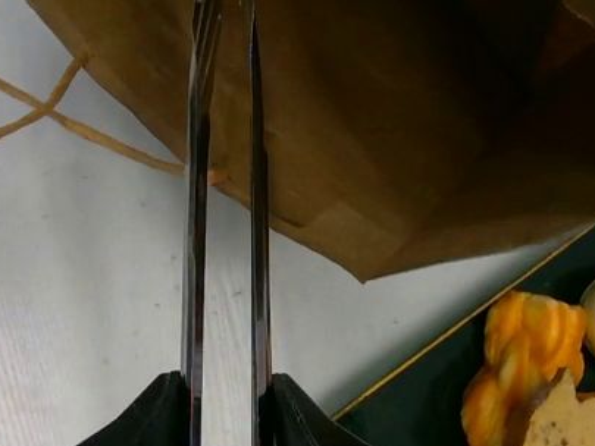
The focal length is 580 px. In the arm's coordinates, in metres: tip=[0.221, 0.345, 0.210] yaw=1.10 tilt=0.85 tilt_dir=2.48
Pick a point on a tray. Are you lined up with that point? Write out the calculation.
Tray: pixel (409, 398)
Spot straight below the gripper: (156, 305)
Gap right in the picture ≈ 0.163 m
Gap up in the picture ≈ -0.062 m
Picture right, in the arm's axes = (cos(yaw), sin(yaw)) = (cos(1.10), sin(1.10)) = (0.454, 0.891)
Picture up, in the arm's axes = (-sin(yaw), cos(yaw)) = (-0.891, 0.454)
Move = gap right · picture right + gap up · picture up = 0.163 · (0.454, 0.891) + (-0.062) · (-0.891, 0.454) = (0.129, 0.117) m
Target = tip + move = (0.221, 0.345) + (0.129, 0.117) = (0.350, 0.462) m
Distance to move = √(0.129² + 0.117²) = 0.174 m
Lined up (within 0.02 m)? 0.174 ≥ 0.02, so no
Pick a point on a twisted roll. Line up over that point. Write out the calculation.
Twisted roll: pixel (522, 354)
Spot straight below the gripper: (156, 305)
Gap right in the picture ≈ 0.226 m
Gap up in the picture ≈ -0.032 m
Picture right, in the arm's axes = (cos(yaw), sin(yaw)) = (cos(1.10), sin(1.10)) = (0.454, 0.891)
Picture up, in the arm's axes = (-sin(yaw), cos(yaw)) = (-0.891, 0.454)
Move = gap right · picture right + gap up · picture up = 0.226 · (0.454, 0.891) + (-0.032) · (-0.891, 0.454) = (0.131, 0.187) m
Target = tip + move = (0.221, 0.345) + (0.131, 0.187) = (0.352, 0.532) m
Distance to move = √(0.131² + 0.187²) = 0.228 m
Lined up before moving (within 0.02 m)? 0.228 ≥ 0.02, so no
